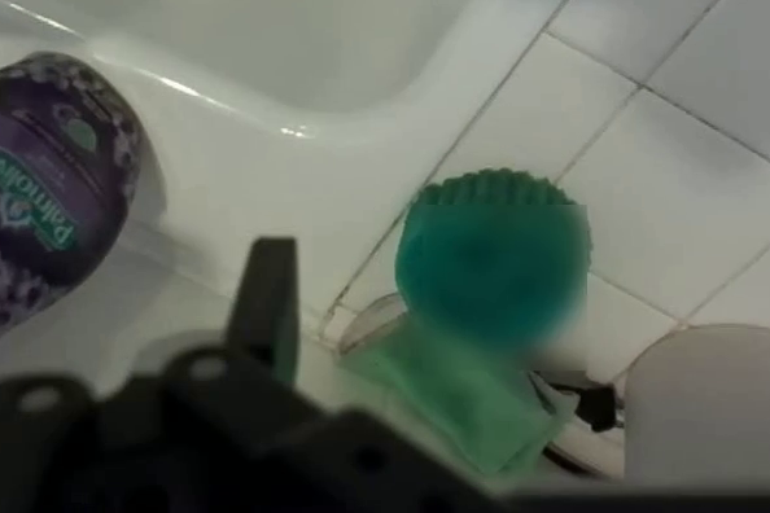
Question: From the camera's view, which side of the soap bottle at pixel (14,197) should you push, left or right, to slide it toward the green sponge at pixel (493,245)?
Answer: left

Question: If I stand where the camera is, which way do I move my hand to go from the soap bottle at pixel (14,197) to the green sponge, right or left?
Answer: right

